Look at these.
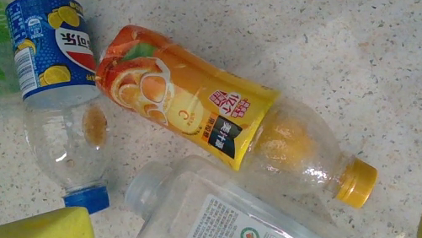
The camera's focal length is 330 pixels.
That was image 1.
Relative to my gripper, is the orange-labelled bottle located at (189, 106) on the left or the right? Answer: left
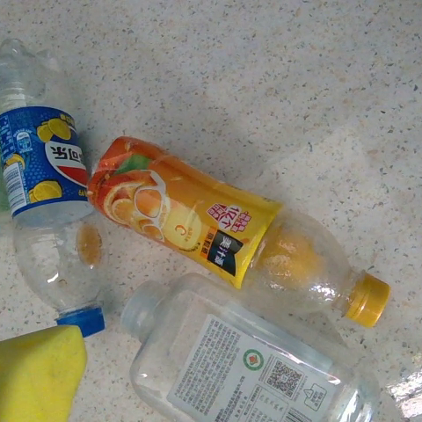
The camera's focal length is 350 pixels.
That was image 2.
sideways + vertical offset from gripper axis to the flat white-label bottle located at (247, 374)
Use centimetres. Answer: 0.2 centimeters left, 10.0 centimeters down
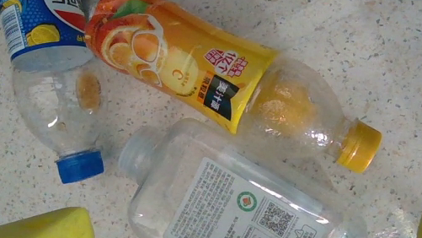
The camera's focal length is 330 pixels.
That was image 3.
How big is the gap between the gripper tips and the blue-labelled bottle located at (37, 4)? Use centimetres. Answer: 23.0 centimeters
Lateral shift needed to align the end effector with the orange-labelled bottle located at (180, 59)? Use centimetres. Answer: 4.4 centimeters left
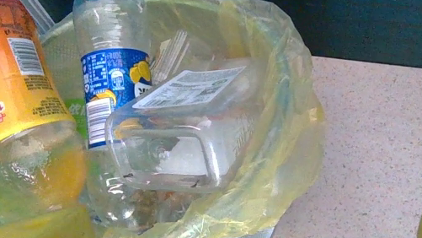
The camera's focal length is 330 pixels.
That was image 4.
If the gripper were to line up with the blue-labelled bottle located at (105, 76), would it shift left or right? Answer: left
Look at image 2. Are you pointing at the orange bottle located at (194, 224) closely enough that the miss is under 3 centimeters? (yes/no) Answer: no
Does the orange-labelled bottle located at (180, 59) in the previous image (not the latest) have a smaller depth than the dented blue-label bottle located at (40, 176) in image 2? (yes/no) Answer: yes
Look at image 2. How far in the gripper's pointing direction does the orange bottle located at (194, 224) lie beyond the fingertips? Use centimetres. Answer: 11.8 centimeters
